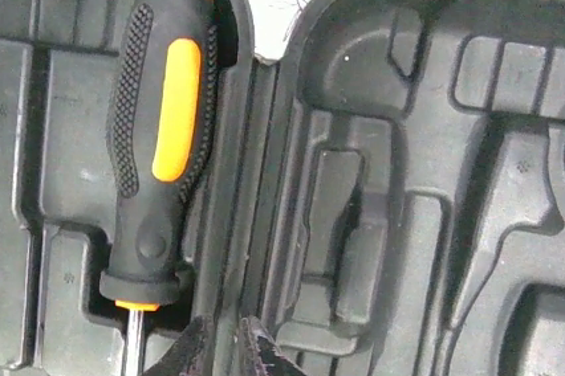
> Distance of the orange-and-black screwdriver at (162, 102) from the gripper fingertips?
The fingertips are 66 mm from the orange-and-black screwdriver at (162, 102).
